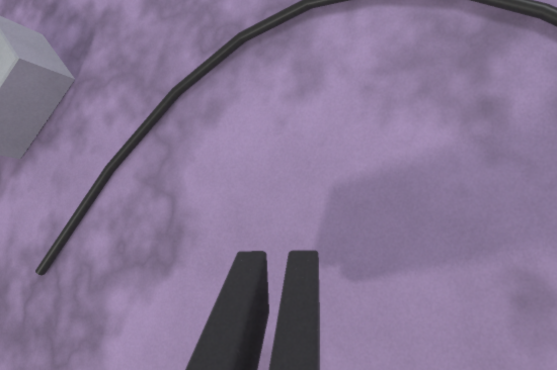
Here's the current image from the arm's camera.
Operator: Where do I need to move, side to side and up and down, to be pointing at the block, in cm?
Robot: left 13.1, then up 4.8
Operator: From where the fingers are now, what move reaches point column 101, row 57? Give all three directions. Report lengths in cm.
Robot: left 9.5, then up 6.3, then forward 10.2
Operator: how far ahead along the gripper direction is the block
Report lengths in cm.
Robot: 8.4
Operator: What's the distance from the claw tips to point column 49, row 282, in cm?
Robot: 13.1
